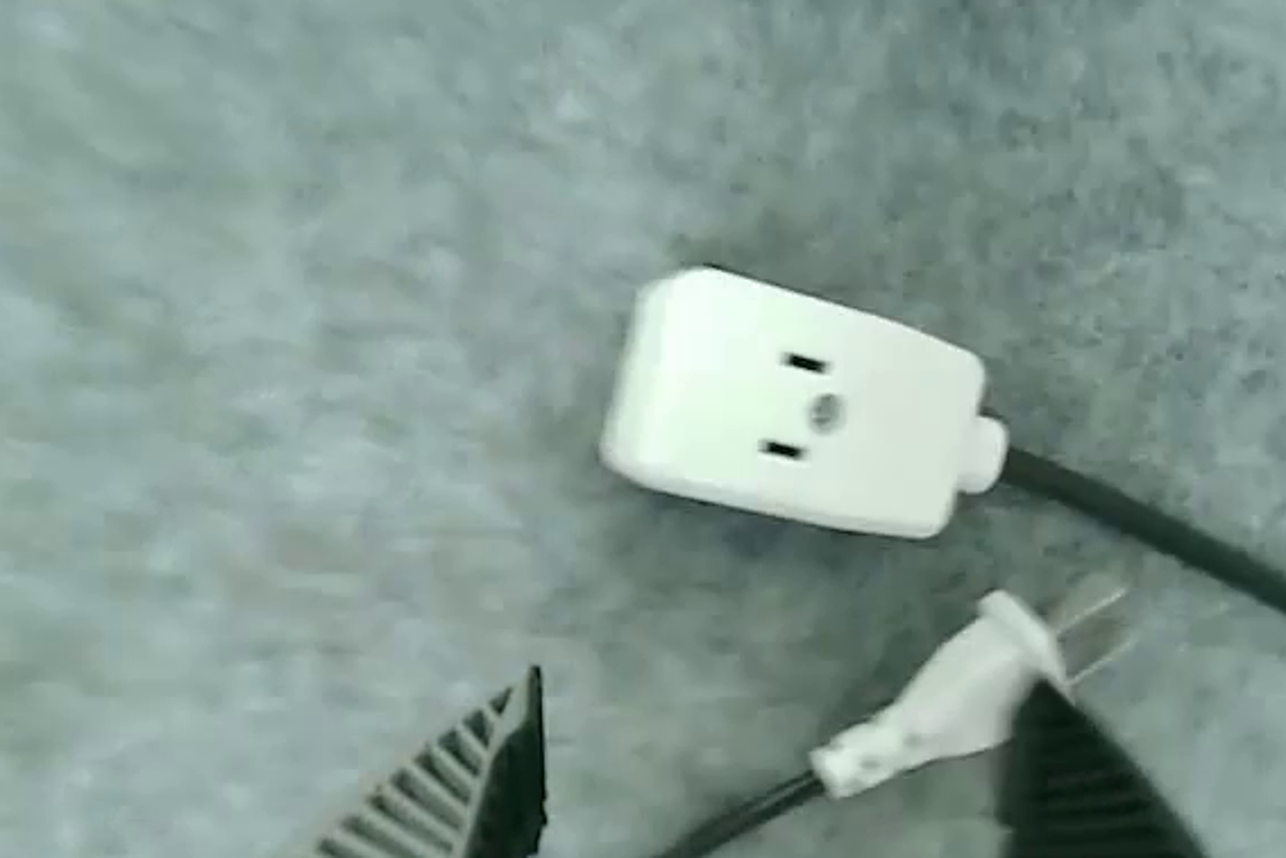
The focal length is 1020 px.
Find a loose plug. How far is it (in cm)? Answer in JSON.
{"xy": [965, 688], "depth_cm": 15.6}
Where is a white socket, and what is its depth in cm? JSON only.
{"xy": [794, 402], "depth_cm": 14.1}
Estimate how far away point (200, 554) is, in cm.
15.1
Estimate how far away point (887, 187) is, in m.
0.163
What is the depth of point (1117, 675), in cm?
17.7
